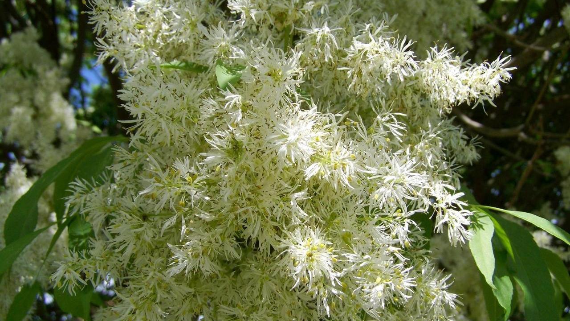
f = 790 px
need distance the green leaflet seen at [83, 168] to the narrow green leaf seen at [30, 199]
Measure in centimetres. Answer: approx. 3.1 cm
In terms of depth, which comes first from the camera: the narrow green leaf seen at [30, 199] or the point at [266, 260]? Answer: the point at [266, 260]
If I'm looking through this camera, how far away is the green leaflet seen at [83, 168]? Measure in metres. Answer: approx. 0.414 m
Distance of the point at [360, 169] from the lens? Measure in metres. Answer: approx. 0.327 m
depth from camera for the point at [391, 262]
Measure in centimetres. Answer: approx. 33.0 cm
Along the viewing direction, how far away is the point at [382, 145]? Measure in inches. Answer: approx. 13.6 in
